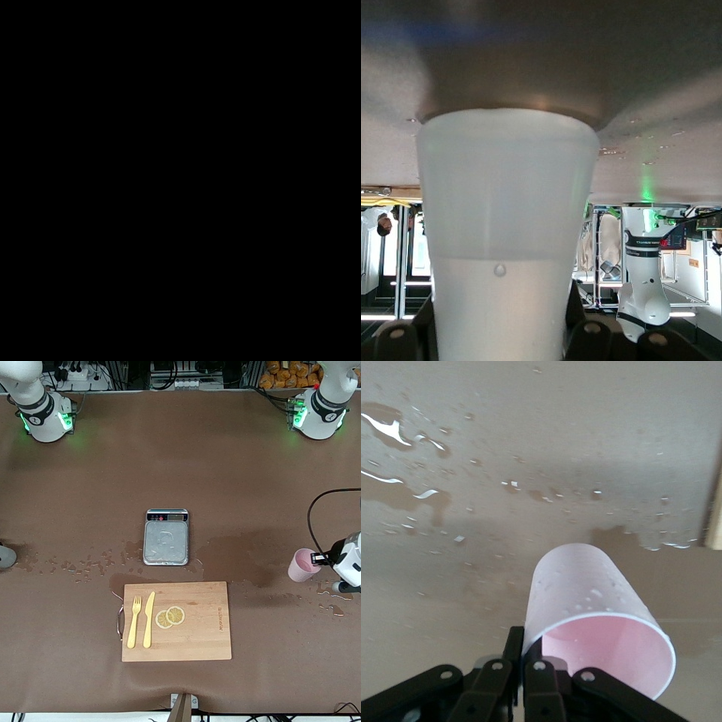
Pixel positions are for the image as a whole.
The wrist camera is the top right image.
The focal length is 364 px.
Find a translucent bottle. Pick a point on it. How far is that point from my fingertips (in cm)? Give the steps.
Where the fingertips would meet: at (507, 295), depth: about 16.4 cm
Translucent bottle: at (505, 246), depth: about 11.1 cm
Ahead = object depth - fingertip depth = 11.1 - 16.4 = -5.3 cm
Right of the fingertips: about 0.3 cm
Down from the fingertips: about -3.4 cm
Straight-line distance = sqrt(ahead^2 + right^2 + down^2) = sqrt((-5.3)^2 + 0.3^2 + (-3.4)^2) = 6.3 cm
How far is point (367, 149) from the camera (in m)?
0.202
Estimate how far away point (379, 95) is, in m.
0.104
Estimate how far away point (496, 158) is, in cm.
10.8
